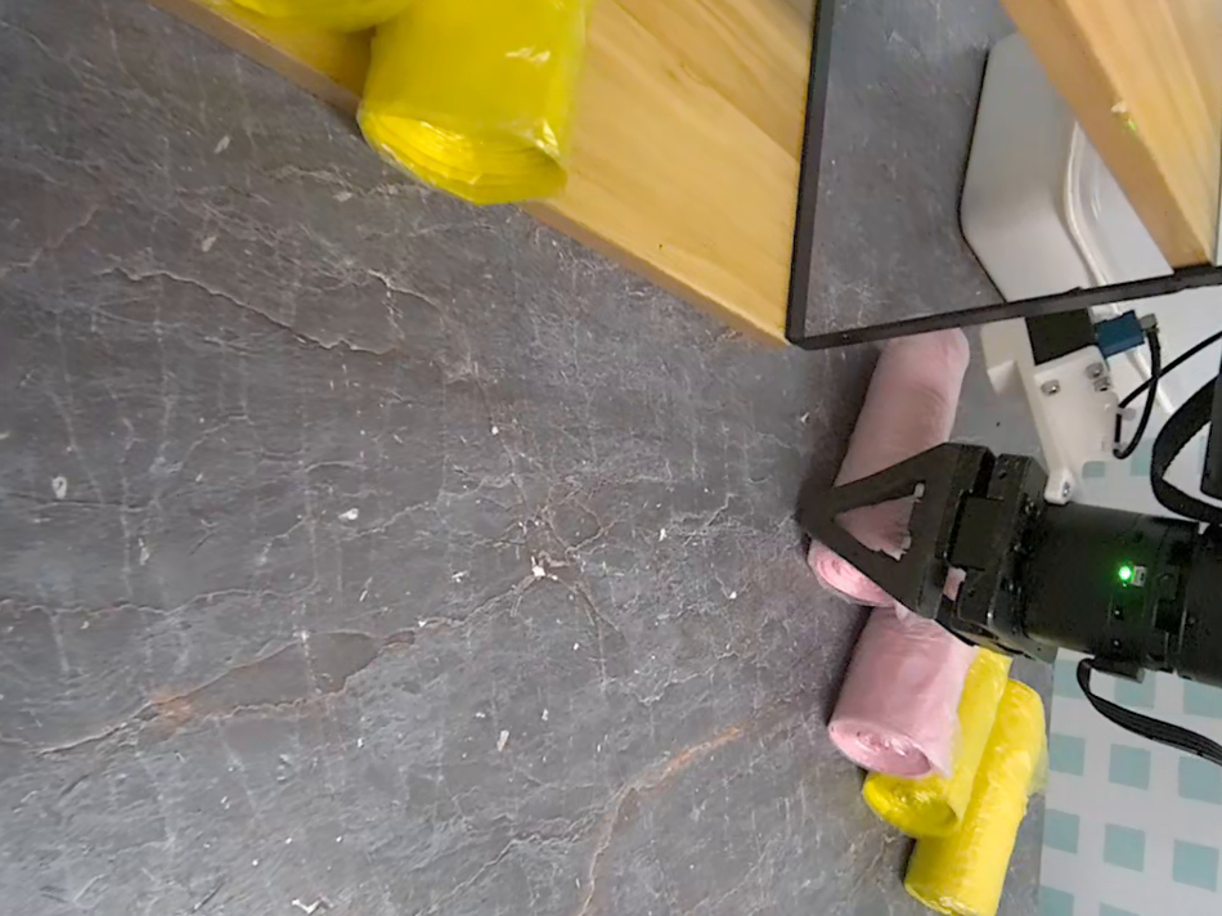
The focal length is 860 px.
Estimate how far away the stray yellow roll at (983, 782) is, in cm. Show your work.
True span ≈ 12.6 cm
Edges: (945, 914), (1013, 683)
Span in the image = √((1013 - 945)² + (914 - 683)²) = 241 px
Depth = focal length · true span / span in the image = 860 · 12.6 / 241 = 45.0 cm
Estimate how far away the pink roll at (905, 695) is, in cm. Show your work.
True span ≈ 5.3 cm
Edges: (846, 676), (957, 713)
Span in the image = √((957 - 846)² + (713 - 676)²) = 117 px
Depth = focal length · true span / span in the image = 860 · 5.3 / 117 = 39.0 cm
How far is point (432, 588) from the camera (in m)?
0.265
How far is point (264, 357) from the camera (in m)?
0.228
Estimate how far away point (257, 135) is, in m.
0.227
